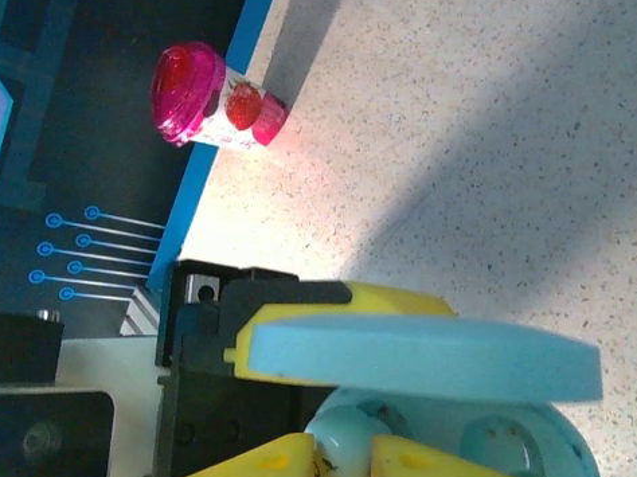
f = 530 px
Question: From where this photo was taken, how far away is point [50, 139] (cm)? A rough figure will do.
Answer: 59 cm.

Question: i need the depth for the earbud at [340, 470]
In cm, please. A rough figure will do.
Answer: 9 cm.

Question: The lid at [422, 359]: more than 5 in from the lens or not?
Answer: No.

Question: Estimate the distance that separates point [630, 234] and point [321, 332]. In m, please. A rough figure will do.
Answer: 0.29 m.

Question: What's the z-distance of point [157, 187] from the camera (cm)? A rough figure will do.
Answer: 68 cm.

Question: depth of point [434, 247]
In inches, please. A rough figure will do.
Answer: 15 in.

